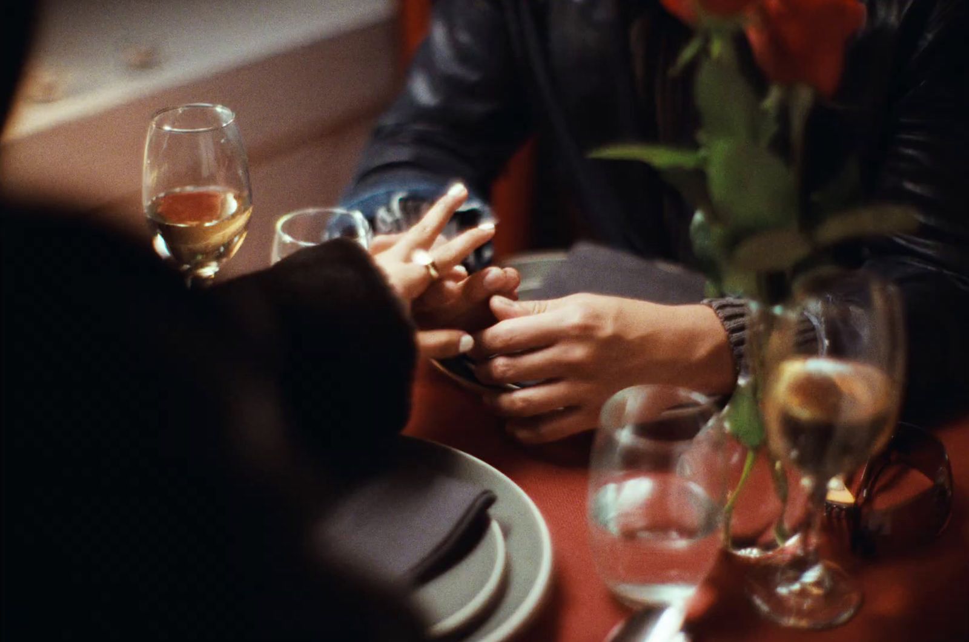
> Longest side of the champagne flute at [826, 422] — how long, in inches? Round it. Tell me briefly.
Probably 7 in.
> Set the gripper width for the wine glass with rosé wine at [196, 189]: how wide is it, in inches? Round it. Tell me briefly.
Probably around 3 in.
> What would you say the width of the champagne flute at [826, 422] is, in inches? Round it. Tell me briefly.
Around 3 in, I'd say.
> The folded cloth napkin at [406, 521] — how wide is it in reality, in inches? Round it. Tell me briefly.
Maybe 4 in.
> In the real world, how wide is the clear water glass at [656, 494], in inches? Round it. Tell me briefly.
3 in or so.
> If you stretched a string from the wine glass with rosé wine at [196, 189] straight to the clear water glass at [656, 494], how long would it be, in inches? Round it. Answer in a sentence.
The distance is about 16 in.
